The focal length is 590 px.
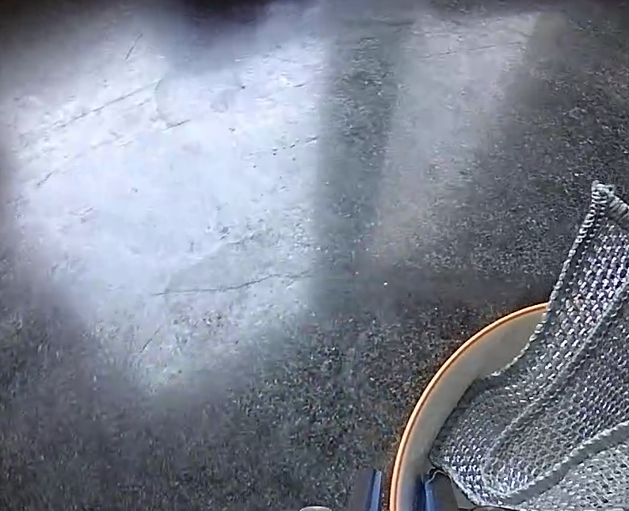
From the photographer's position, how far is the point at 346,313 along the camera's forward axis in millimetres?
216

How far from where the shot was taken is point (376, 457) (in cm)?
19.0

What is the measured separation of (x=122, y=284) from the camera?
22.1cm

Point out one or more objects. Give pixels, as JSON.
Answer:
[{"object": "folded grey mesh dishcloth", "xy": [597, 398]}]

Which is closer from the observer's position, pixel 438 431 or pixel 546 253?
pixel 438 431

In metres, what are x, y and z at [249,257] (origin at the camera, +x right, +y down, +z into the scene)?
(-0.025, 0.000, 0.227)

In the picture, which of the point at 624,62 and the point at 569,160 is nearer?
the point at 569,160

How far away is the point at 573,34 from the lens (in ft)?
1.008

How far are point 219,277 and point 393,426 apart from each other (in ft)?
0.277

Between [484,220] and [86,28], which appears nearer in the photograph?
[484,220]

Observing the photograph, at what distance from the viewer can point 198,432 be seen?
0.635 feet

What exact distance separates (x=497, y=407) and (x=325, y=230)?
10.8cm

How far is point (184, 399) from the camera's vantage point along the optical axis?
19.9 cm

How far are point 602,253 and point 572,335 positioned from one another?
23mm

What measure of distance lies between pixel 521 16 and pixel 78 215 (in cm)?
25.9

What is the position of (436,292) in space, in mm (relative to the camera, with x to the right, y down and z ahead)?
(46, 14, 221)

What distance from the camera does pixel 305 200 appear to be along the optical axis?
0.789 ft

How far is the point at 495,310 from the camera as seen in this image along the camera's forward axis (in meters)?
0.216
